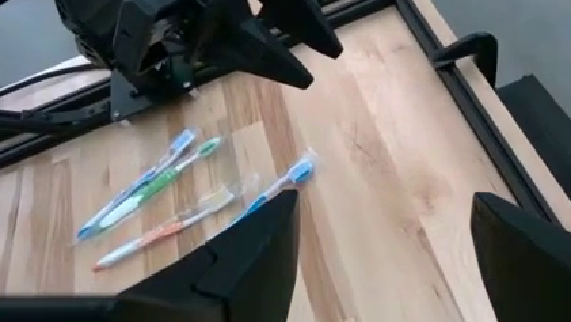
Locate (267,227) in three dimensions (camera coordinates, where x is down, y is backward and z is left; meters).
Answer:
(0.012, -0.085, 0.003)

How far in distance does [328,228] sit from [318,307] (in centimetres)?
8.0

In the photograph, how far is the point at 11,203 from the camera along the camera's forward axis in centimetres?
65.4

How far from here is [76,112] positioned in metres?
0.665

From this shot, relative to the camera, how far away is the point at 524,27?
152.4 centimetres

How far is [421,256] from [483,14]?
1.517 meters

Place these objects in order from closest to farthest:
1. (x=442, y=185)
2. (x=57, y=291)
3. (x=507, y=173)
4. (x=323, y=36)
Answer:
1. (x=323, y=36)
2. (x=507, y=173)
3. (x=442, y=185)
4. (x=57, y=291)

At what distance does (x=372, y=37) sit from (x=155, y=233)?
370mm

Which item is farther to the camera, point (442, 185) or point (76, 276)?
point (76, 276)

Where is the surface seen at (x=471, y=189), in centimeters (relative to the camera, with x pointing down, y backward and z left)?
(3.0, -43.6, -19.2)

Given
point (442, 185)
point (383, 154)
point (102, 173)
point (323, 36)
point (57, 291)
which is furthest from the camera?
point (102, 173)

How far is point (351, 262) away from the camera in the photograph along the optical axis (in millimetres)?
446

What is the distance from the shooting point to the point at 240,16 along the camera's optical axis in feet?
0.872

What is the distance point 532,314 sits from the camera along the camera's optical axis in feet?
0.243

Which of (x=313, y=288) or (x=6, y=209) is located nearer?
(x=313, y=288)

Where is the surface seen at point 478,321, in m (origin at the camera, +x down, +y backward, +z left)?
(0.142, -0.379, -0.171)

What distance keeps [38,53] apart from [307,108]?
2.275 metres

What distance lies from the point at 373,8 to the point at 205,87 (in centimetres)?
26.4

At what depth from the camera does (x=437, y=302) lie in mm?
399

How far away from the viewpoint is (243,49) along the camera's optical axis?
0.914 feet

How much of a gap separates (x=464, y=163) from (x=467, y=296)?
0.138 m

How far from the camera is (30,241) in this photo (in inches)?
23.91

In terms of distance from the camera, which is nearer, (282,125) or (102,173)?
(282,125)
